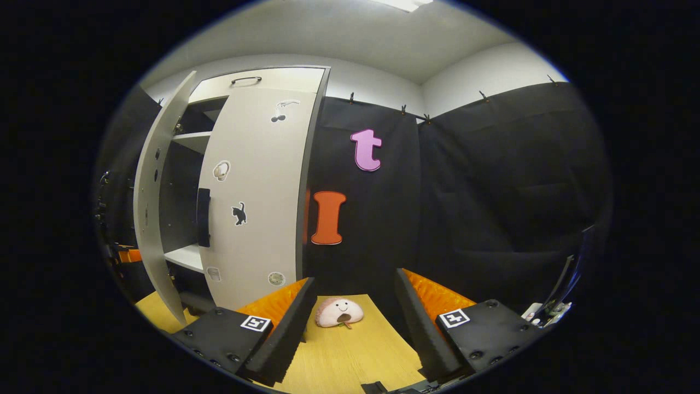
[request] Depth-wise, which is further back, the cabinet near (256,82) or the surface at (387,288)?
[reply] The surface at (387,288)
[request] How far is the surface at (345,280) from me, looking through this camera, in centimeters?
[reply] 97.4 centimeters
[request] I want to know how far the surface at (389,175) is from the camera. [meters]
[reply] 1.118 meters
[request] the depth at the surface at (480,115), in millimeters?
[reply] 711 millimeters
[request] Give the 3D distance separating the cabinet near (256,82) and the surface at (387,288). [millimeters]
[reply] 1419 millimeters
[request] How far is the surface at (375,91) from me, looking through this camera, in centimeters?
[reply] 155.9 centimeters
